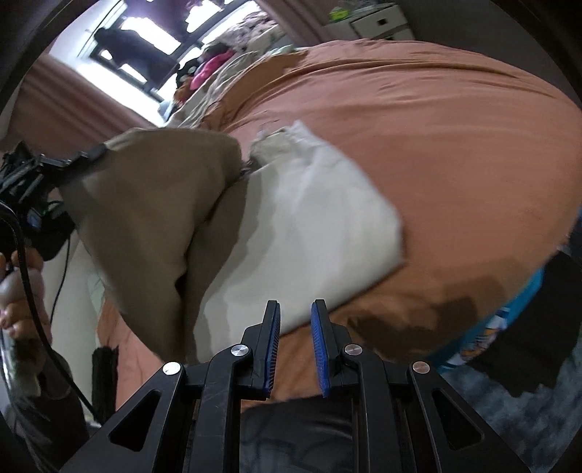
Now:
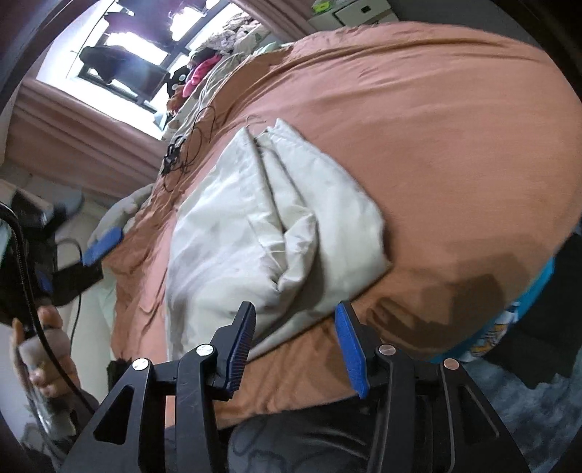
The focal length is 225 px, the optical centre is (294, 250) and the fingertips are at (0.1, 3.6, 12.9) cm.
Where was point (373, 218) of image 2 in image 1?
[391, 219]
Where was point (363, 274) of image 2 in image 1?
[379, 267]
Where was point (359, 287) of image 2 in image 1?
[375, 279]
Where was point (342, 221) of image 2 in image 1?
[361, 220]
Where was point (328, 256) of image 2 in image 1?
[347, 249]
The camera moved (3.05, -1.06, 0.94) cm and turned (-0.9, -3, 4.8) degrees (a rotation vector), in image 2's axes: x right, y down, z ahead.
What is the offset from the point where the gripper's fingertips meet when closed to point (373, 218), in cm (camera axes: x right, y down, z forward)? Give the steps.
Same point in image 1: (391, 219)
Lens distortion: too large to triangulate
Depth ≈ 14.1 cm
Right of the camera ≈ 5.2 cm
Down from the camera ≈ -2.1 cm
Offset = (right, down, depth) - fingertips = (5.2, -2.1, 14.1) - (0.1, 3.6, 12.9) = (5.1, -5.7, 1.2) cm
Between the fingers? no
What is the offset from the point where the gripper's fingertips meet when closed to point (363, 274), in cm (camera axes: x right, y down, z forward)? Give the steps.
Same point in image 1: (379, 267)
Lens distortion: too large to triangulate
Depth ≈ 14.3 cm
Right of the camera ≈ 4.6 cm
Down from the camera ≈ 1.6 cm
Offset = (right, down, depth) - fingertips = (4.6, 1.6, 14.3) - (0.1, 3.6, 12.9) = (4.5, -2.0, 1.4) cm
Between the fingers? no
